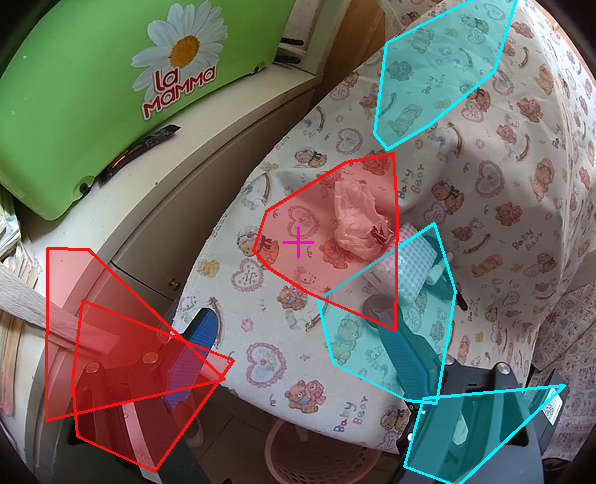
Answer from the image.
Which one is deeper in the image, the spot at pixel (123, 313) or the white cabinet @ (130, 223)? The spot at pixel (123, 313) is deeper.
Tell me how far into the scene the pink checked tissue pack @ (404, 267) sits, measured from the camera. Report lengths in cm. 19.3 centimeters or so.
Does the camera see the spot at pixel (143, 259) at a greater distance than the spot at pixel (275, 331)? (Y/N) Y
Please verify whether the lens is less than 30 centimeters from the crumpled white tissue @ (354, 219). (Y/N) Y
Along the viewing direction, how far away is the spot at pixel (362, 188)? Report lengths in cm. About 20.1 centimeters.
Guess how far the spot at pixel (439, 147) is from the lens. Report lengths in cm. The spot at pixel (439, 147) sits about 16.3 centimeters away.
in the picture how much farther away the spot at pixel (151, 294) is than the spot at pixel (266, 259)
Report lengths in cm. I'd say 8.8 centimeters.
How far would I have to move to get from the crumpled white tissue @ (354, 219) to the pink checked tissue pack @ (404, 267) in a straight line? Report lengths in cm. Best guess: 6.4 centimeters.
